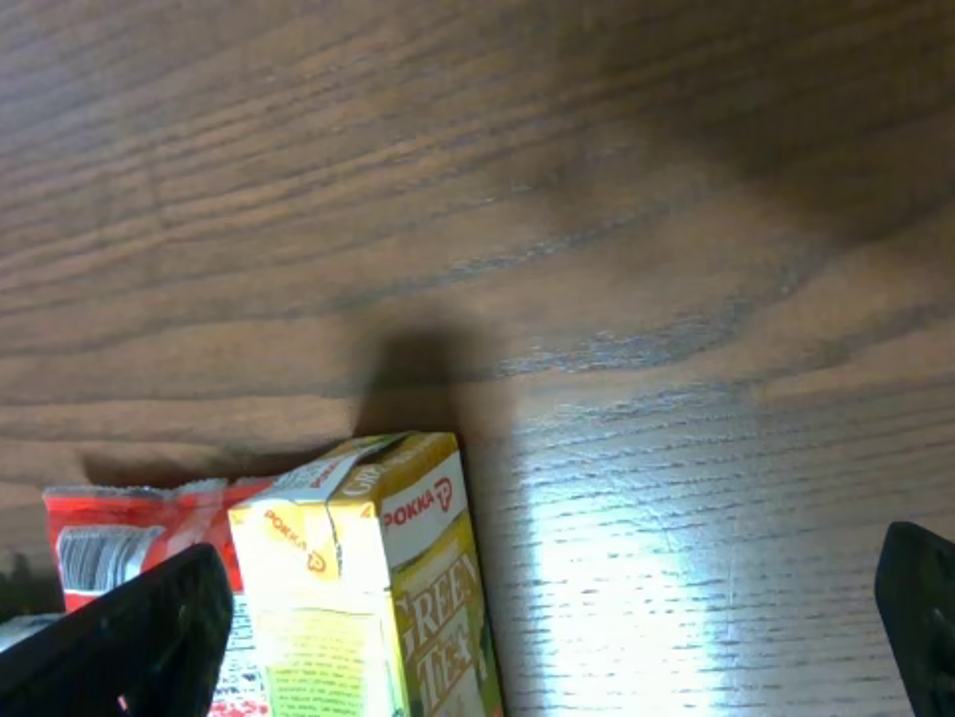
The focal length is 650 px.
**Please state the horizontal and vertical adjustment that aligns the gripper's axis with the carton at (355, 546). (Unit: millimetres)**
40 mm to the left / 26 mm down

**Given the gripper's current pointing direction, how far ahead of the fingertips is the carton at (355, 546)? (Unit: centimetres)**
3.9 cm

